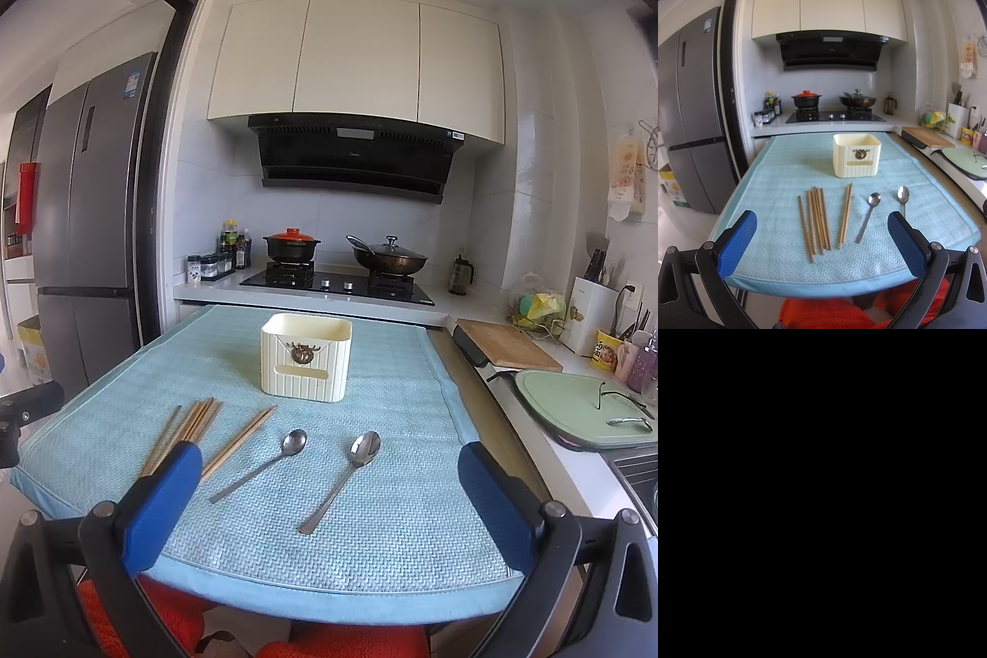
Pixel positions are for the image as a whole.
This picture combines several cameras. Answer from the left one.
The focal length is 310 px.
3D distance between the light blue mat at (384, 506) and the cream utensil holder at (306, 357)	11 in
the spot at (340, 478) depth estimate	15 in
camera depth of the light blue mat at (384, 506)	14 in
